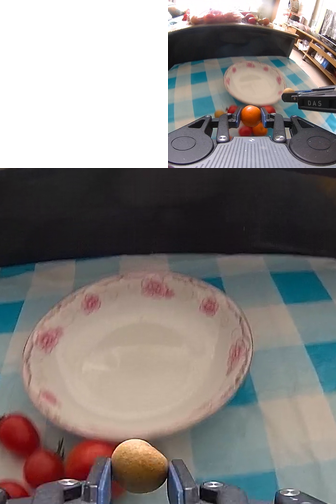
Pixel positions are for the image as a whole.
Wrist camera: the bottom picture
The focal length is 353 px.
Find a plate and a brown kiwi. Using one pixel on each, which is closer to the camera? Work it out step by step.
Plate: at (87, 388), depth ≈ 28.3 cm
Brown kiwi: at (140, 466), depth ≈ 13.3 cm
Comparison: 13.3 < 28.3
Answer: brown kiwi
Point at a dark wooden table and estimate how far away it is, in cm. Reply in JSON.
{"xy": [134, 180], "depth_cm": 32.6}
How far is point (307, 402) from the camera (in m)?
0.250
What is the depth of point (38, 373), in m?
0.275
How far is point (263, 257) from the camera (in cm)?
37.0
